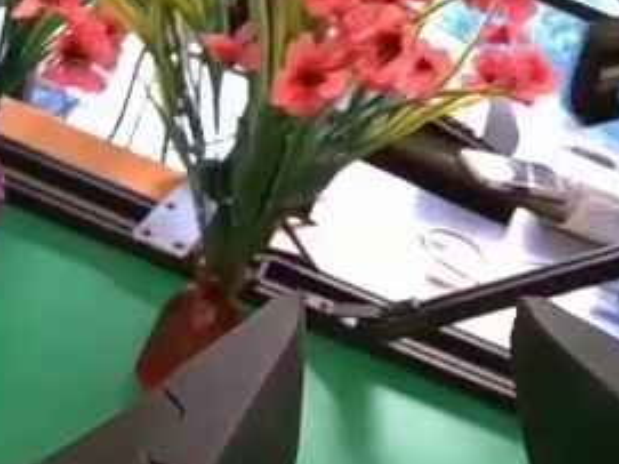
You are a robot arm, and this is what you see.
(1) Give the depth of pixel (323, 28) relative to the camera. In millimetres, please. Leave out the unit.
Solution: 308
(2) Is it pixel (183, 225) or pixel (551, 307) that's closer to the camera?
Solution: pixel (551, 307)
(3) Pixel (183, 225) to pixel (323, 28), how far? In millimetres, please. Leave out the unit.
Solution: 398
(4) For this photo, is pixel (387, 419) or pixel (154, 10) closer to the camera?
Solution: pixel (154, 10)
(5) Tell me the distance from the viewpoint to pixel (314, 328). In millimetres, please. Leave out the unit.
Solution: 645
(6) How far does the camera sit from pixel (487, 385)? In millimetres, please. Leave out the unit.
Solution: 643
